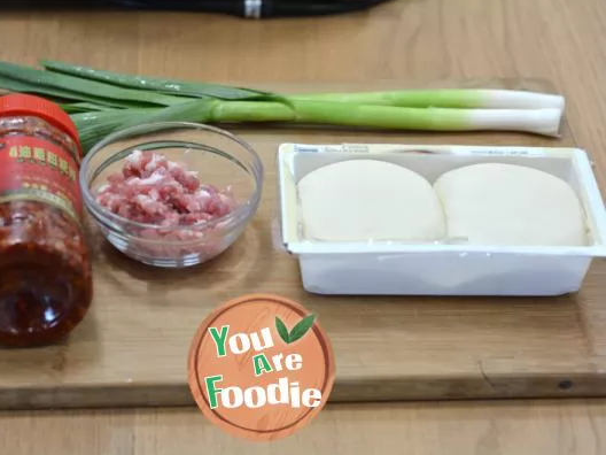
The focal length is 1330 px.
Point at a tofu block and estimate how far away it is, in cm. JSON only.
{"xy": [368, 203], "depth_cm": 82.9}
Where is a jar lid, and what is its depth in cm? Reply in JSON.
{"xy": [21, 110], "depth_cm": 82.1}
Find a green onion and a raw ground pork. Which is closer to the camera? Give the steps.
Green onion: at (391, 117), depth ≈ 94.2 cm
Raw ground pork: at (165, 201), depth ≈ 83.9 cm
Comparison: 83.9 < 94.2
Closer: raw ground pork
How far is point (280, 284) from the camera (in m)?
0.84
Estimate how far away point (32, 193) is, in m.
0.77
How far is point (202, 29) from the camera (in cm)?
106.2
